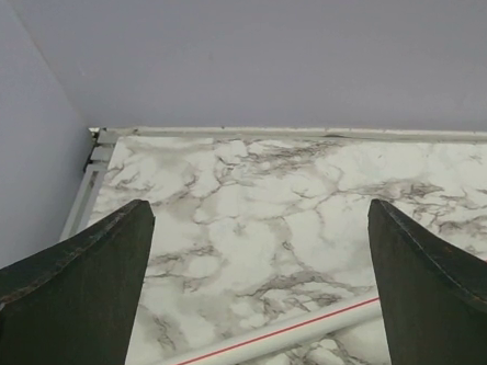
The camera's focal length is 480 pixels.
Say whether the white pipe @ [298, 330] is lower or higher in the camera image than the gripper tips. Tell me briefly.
The white pipe @ [298, 330] is lower in the camera image.
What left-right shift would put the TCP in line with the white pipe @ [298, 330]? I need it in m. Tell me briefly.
Roughly 0.025 m to the right.
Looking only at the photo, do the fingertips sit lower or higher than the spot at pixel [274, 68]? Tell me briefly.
In the photo, the fingertips appear lower than the spot at pixel [274, 68].
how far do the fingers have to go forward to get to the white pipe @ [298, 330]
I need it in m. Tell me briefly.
I'd say 0.087 m.
